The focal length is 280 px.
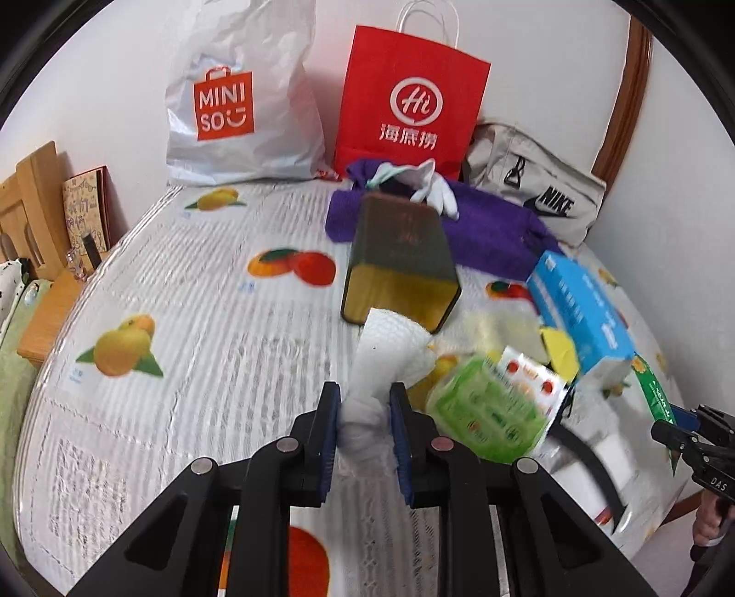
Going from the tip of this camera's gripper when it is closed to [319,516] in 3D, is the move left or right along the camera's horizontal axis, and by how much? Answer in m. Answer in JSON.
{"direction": "left", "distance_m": 0.024}

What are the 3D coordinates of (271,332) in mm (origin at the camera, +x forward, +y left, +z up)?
(204, 69, -10)

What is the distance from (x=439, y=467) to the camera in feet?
0.241

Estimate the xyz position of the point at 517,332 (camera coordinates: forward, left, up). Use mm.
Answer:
(220, -135, -12)

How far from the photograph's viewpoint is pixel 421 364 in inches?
5.39

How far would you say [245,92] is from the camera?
240mm

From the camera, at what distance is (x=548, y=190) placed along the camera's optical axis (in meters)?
0.410

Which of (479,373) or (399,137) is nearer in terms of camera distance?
(479,373)

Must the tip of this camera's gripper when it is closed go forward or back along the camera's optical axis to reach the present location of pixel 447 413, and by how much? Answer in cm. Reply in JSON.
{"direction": "forward", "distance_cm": 3.0}

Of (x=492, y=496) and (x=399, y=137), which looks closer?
(x=492, y=496)

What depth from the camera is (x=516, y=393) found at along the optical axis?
15.8 centimetres

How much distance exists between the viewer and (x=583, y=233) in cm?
46.6

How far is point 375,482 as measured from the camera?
145mm

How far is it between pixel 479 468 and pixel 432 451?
0.051 feet

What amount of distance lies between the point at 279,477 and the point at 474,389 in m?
0.131

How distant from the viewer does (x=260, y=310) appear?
0.710ft

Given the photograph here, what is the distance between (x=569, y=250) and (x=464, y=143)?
0.314 metres

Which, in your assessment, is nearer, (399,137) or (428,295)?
(428,295)

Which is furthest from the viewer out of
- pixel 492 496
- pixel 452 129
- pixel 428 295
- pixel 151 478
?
pixel 452 129

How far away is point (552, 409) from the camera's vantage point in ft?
0.544

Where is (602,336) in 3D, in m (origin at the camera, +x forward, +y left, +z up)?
(0.193, -0.223, -0.016)

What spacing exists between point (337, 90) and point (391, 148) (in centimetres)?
17.3

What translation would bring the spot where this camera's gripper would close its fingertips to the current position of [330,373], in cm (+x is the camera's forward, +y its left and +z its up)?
(6.1, 2.3, -0.3)

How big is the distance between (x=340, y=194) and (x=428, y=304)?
16.0 cm

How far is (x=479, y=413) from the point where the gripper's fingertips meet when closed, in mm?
77

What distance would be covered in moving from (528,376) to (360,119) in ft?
1.386

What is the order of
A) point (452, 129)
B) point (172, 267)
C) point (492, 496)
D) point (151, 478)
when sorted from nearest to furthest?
point (492, 496) → point (151, 478) → point (172, 267) → point (452, 129)
